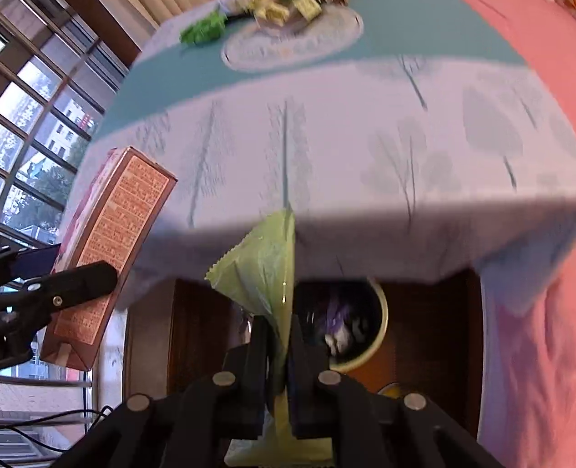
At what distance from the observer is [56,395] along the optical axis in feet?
1.567

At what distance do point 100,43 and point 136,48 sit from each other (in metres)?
0.142

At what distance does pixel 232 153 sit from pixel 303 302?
1.897 feet

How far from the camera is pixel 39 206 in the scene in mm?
487

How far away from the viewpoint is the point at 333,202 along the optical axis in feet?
0.654

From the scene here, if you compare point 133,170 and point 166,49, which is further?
point 166,49

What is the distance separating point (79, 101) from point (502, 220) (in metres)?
0.974

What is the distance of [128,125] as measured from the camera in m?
0.341

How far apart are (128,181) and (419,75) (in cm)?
27.1

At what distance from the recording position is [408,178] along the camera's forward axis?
0.189m

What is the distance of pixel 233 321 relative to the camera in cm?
89.1

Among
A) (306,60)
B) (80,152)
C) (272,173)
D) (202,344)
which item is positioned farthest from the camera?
(202,344)

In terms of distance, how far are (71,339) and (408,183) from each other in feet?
0.798

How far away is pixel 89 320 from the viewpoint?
0.121 meters

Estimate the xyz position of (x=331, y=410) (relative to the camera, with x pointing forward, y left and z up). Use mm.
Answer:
(63, -12, -47)

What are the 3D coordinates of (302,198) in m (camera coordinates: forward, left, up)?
(0.208, -0.011, 0.026)

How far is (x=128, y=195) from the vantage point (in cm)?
13.5

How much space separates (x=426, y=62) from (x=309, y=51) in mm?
136

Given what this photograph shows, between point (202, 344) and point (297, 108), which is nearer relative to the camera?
point (297, 108)

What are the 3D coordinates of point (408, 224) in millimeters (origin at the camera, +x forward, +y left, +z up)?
(195, -90, 8)

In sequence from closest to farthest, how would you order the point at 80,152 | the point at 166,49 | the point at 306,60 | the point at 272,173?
the point at 272,173 → the point at 306,60 → the point at 166,49 → the point at 80,152

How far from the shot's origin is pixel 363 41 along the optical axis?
266 millimetres
